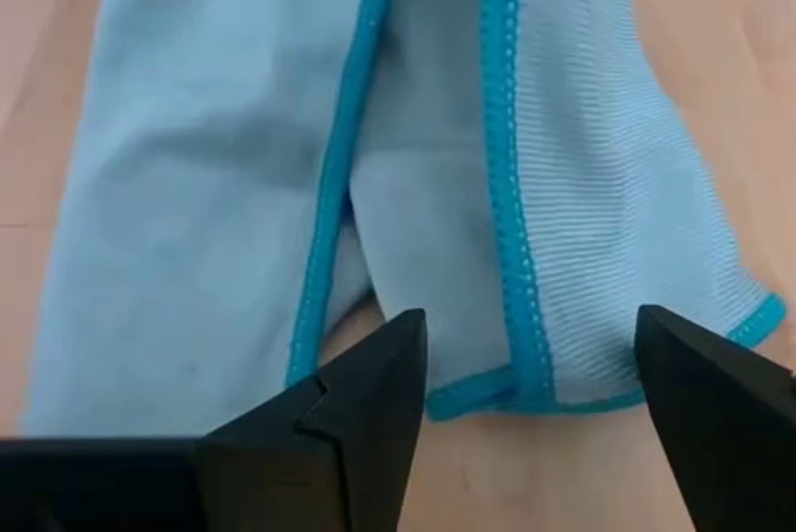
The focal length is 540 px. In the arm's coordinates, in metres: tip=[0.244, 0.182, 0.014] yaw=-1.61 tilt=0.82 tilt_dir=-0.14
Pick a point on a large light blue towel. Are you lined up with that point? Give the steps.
Large light blue towel: at (404, 75)
Where the gripper would land if lowered straight down: (531, 327)
Gap right in the picture ~ -0.030 m
Gap up in the picture ~ 0.068 m
Picture right, in the arm's axes = (cos(yaw), sin(yaw)) = (cos(-1.61), sin(-1.61)) = (-0.039, -0.999)
Picture up, in the arm's axes = (-sin(yaw), cos(yaw)) = (0.999, -0.039)
Move = gap right * picture right + gap up * picture up = -0.030 * (-0.039, -0.999) + 0.068 * (0.999, -0.039) = (0.069, 0.027) m
New position = tip + move = (0.244, 0.182) + (0.069, 0.027) = (0.313, 0.209) m
Length of the move = sqrt(0.069**2 + 0.027**2) = 0.074 m
Lined up (within 0.02 m)? 0.074 >= 0.02, so no
